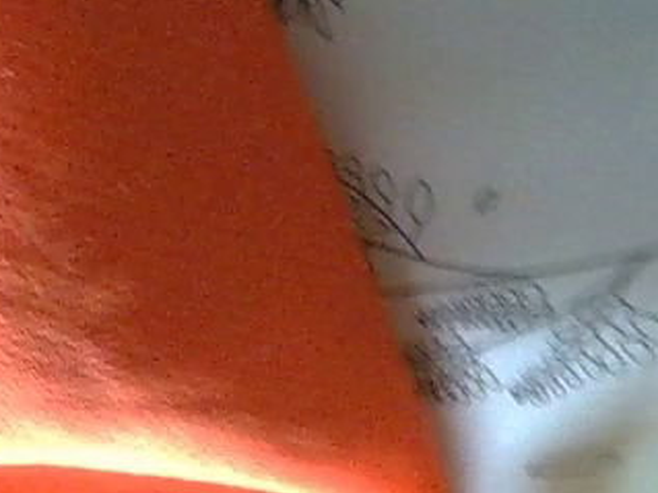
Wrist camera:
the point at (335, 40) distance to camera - 78 millimetres
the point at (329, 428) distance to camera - 88 millimetres
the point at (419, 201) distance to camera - 83 millimetres
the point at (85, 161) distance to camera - 75 millimetres
